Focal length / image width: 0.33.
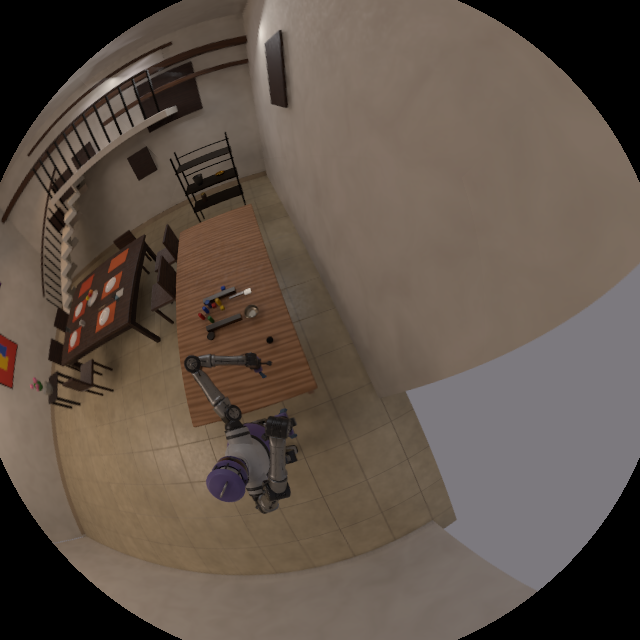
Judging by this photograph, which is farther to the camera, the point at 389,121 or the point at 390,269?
the point at 390,269

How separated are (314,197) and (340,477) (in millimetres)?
2839

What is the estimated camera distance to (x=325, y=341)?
2404mm

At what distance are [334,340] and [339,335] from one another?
0.281 ft

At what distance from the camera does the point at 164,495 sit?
1.488m

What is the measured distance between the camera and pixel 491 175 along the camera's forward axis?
0.336 meters

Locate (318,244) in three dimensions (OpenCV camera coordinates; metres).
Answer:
(-0.017, -0.862, 2.292)

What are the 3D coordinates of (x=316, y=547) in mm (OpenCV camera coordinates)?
(-39, 2549, 1349)

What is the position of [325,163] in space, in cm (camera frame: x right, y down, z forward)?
(4.1, -115.6, 125.1)

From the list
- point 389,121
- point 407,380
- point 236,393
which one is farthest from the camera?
point 236,393

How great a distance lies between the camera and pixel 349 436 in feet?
6.413

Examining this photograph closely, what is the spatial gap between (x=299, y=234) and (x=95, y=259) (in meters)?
5.980

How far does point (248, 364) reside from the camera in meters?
1.037

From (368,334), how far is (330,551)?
255.2 cm

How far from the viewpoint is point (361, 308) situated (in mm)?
1750

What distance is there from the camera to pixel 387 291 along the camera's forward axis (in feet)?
3.995

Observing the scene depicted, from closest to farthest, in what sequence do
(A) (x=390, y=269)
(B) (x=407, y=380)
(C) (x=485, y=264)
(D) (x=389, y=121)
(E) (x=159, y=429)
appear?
(C) (x=485, y=264), (D) (x=389, y=121), (A) (x=390, y=269), (B) (x=407, y=380), (E) (x=159, y=429)

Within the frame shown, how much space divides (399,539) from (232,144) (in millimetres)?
7097

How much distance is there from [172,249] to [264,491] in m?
2.959

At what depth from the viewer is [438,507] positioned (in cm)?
148.5

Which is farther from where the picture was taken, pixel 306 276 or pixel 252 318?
pixel 306 276

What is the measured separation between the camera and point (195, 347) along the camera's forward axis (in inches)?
63.93

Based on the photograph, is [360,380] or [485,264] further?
[360,380]
